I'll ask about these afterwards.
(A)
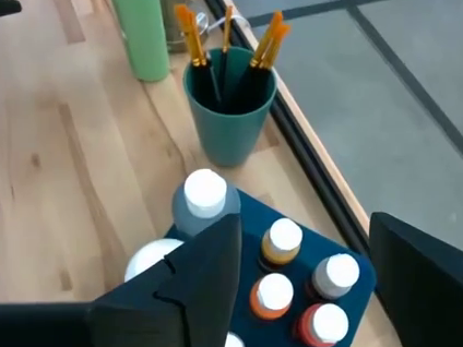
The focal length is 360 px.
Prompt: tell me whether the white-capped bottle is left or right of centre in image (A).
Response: right

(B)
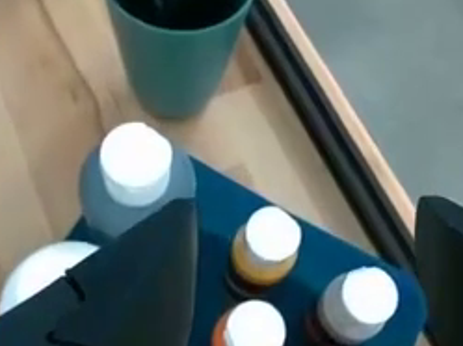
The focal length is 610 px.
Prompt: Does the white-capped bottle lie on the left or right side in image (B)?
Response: right

